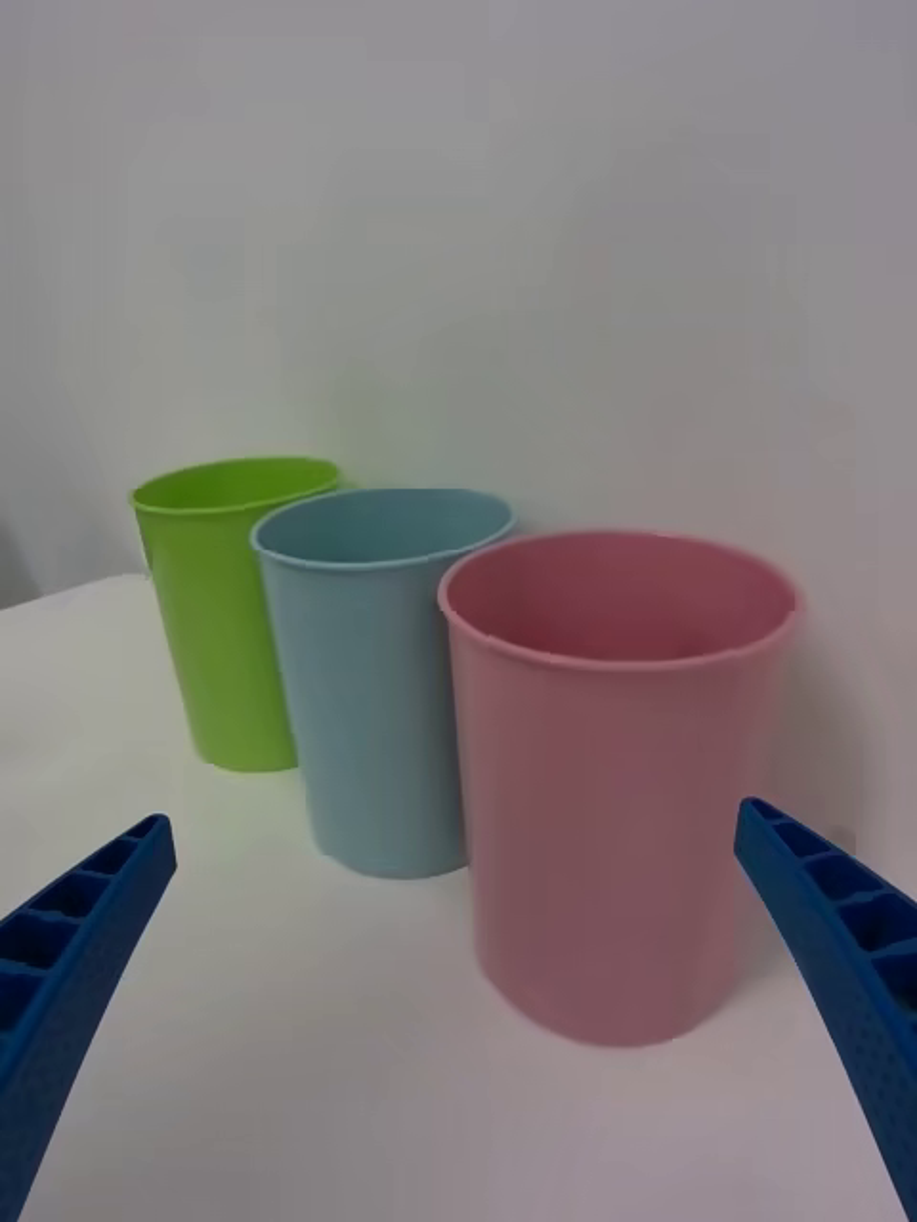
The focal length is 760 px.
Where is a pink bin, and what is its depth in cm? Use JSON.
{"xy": [619, 774], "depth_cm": 30.6}
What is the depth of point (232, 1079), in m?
0.37
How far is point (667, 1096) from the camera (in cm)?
35.1
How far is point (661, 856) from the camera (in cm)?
32.4
